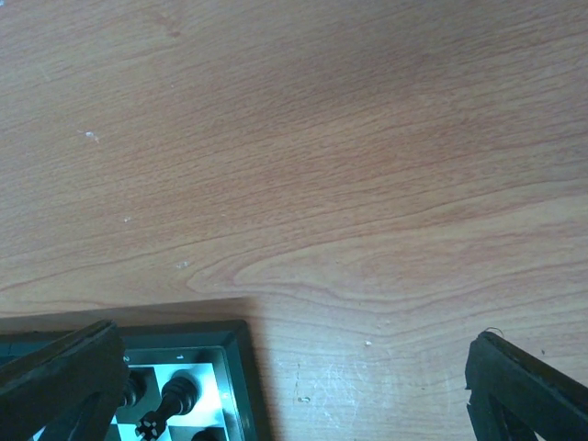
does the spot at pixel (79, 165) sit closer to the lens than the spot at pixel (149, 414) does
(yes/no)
No.
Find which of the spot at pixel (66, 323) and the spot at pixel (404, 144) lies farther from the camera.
Checking the spot at pixel (66, 323) against the spot at pixel (404, 144), the farther from the camera turns out to be the spot at pixel (66, 323).
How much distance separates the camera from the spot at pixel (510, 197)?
Relative to the camera, the spot at pixel (510, 197) sits at a depth of 13.9 centimetres.
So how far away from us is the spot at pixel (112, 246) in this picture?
The spot at pixel (112, 246) appears at a camera distance of 19.2 centimetres.
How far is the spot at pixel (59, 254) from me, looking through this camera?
The spot at pixel (59, 254) is at a depth of 20.3 centimetres.
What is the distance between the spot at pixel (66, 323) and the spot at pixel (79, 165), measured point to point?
Measured in 3D, the distance from the spot at pixel (66, 323) to the spot at pixel (79, 165) is 9.4 centimetres.
